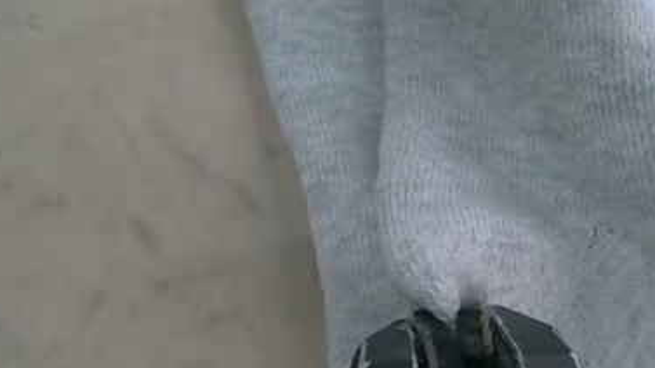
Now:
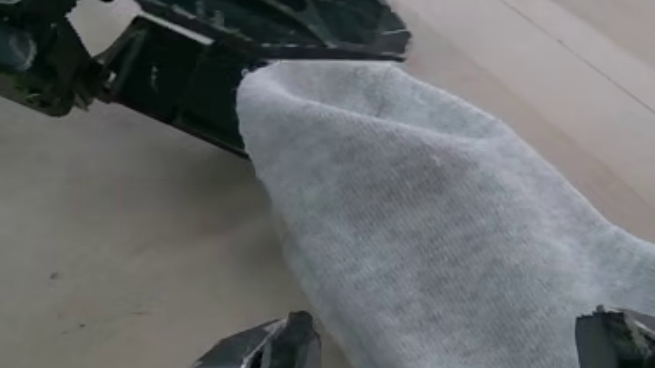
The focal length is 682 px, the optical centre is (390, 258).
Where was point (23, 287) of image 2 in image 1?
out of view
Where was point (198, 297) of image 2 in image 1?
[110, 23]
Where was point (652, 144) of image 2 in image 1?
out of view
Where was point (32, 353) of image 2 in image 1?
out of view
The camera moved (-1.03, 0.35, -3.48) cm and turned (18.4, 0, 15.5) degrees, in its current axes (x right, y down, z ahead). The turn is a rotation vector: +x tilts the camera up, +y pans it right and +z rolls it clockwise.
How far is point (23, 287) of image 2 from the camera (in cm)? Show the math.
In image 1: out of view, so can't triangulate
Estimated depth ≈ 17.1 cm
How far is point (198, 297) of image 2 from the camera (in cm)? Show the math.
In image 1: (110, 23)
Lens distortion: small
Corrected for the turn = (110, 23) rotated by (-18.4, 0, -15.5) degrees = (99, 327)
Shift in x = 99 − 198 = -99 px
Pixels from centre = 99 − 390 = -291 px
Depth = (focal length × move right − pixels from centre × move ahead) ÷ shift = (682 × (-1.03) − (-291) × (-3.48)) ÷ (-99) = (-702.46 − 1012.68) ÷ (-99) = -1715.14 ÷ (-99) = 17.3 cm
